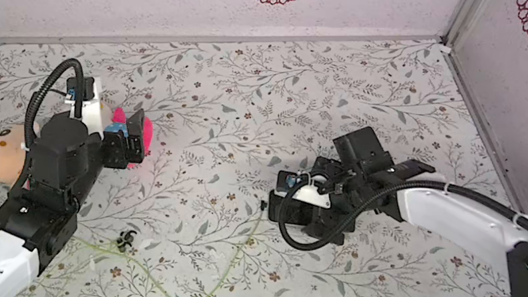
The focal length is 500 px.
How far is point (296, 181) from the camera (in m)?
0.795
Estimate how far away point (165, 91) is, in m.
1.138
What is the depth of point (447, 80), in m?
1.165
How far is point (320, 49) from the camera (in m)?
1.226
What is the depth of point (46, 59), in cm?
120.2
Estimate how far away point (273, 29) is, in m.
1.268
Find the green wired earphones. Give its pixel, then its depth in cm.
(125, 242), 89.9 cm
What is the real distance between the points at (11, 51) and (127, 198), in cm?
50.8
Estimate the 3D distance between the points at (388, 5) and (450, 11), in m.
0.149
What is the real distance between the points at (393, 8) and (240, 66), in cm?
40.8
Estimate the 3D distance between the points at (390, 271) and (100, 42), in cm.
81.0
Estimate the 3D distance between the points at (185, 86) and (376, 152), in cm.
51.9
